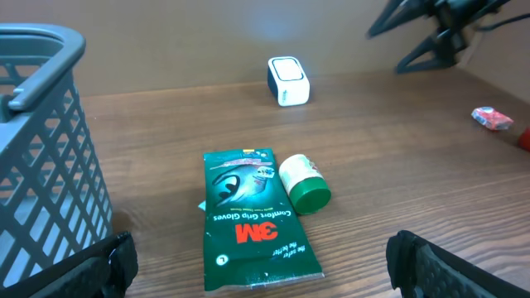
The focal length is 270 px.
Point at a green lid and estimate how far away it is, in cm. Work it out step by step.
Pixel: (310, 195)
Endpoints: (292, 204), (327, 187)
Span in pixels = √((327 − 292)² + (204 − 187)²) = 39 px
Real span ≈ 6.1 cm
Depth = focal length × real span ÷ span in pixels = 270 × 6.1 ÷ 39 = 42.2 cm
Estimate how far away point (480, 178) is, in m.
0.547
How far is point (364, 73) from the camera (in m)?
0.897
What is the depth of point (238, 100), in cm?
72.0
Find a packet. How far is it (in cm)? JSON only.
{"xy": [258, 252], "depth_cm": 33.9}
